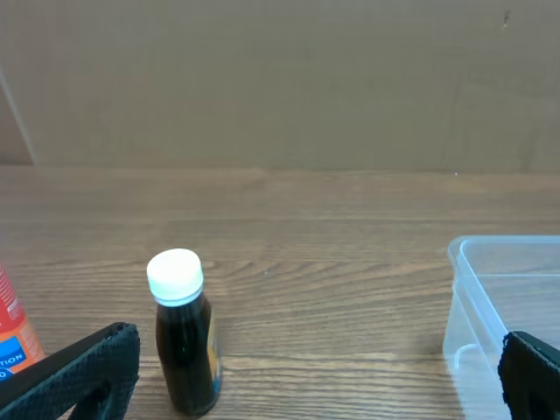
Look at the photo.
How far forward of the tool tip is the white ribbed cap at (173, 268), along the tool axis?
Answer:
10.8 centimetres
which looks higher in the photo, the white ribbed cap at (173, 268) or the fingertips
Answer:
The white ribbed cap at (173, 268)
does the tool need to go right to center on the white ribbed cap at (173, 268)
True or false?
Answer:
False
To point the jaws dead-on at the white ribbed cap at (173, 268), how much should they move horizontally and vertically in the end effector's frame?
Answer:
Left: 8.3 centimetres; down: 5.2 centimetres
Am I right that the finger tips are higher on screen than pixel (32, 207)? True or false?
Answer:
False
